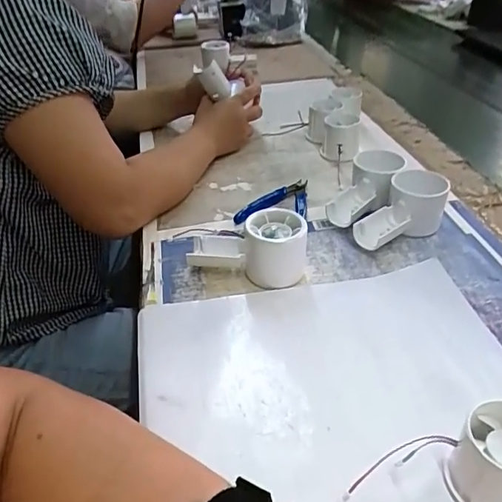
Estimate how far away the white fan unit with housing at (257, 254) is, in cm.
46.7
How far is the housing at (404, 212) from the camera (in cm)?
50.3
